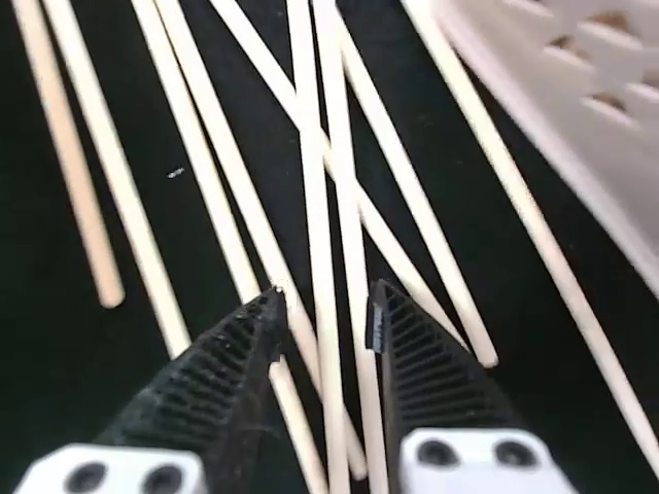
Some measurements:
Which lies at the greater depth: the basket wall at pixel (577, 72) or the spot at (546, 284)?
spot at (546, 284)

